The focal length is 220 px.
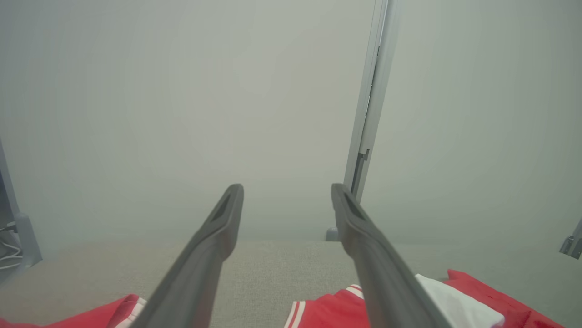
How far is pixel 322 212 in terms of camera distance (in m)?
0.69

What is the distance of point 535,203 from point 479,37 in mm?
632

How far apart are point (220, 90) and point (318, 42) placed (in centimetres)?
27.1

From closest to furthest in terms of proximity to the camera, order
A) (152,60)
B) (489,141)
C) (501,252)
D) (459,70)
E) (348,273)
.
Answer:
(348,273) → (501,252) → (152,60) → (459,70) → (489,141)

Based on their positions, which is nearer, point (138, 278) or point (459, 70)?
point (138, 278)

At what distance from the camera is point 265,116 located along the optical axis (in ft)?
1.92

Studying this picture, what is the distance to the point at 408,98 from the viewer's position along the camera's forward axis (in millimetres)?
614

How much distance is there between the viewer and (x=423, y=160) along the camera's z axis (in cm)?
67.3

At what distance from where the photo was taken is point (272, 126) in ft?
1.96

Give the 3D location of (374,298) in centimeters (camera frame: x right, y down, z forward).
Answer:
(2.5, 3.7, 6.5)

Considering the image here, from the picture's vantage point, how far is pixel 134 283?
28.0 cm

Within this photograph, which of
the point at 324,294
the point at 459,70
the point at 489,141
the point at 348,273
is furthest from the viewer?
the point at 489,141

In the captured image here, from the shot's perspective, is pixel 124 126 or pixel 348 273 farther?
pixel 124 126

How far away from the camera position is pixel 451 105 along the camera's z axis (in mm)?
630

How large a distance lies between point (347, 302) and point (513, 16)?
844 millimetres

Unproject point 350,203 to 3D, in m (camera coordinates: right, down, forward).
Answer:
(0.026, 0.013, 0.095)

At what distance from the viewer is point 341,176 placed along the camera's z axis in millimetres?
660

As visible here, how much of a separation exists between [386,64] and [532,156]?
0.61m

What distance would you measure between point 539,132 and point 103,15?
126.3 cm

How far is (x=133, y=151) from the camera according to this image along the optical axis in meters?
0.58

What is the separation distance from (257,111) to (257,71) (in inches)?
3.81

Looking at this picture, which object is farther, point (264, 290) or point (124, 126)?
point (124, 126)

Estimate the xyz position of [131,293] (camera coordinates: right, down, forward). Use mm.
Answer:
(-195, 147, 264)
